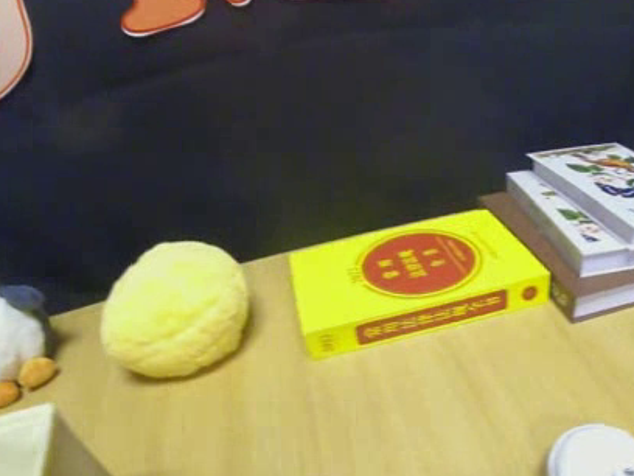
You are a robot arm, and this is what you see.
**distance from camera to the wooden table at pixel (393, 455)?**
350 mm.

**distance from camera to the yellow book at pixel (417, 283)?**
499 mm.

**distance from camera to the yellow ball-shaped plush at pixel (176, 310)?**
465 mm.

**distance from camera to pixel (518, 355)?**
419 mm.

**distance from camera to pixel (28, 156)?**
717 mm.

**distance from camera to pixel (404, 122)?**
690 mm.

